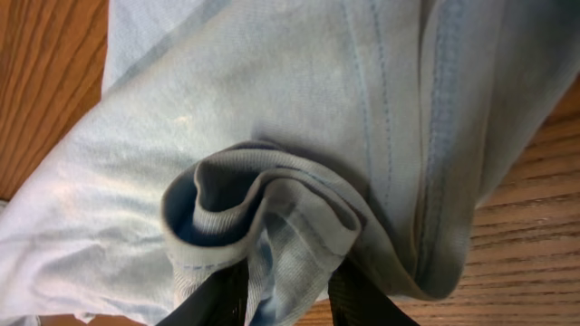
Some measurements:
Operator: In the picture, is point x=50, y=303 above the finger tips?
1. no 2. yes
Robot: 1
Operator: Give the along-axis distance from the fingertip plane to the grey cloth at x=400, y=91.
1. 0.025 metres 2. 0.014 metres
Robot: 2
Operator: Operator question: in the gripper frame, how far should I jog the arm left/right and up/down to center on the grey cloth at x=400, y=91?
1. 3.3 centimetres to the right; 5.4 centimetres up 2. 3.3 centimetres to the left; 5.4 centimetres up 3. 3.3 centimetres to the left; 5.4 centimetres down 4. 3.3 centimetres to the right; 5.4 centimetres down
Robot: 1
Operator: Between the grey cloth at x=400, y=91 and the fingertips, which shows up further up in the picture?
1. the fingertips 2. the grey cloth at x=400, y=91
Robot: 2
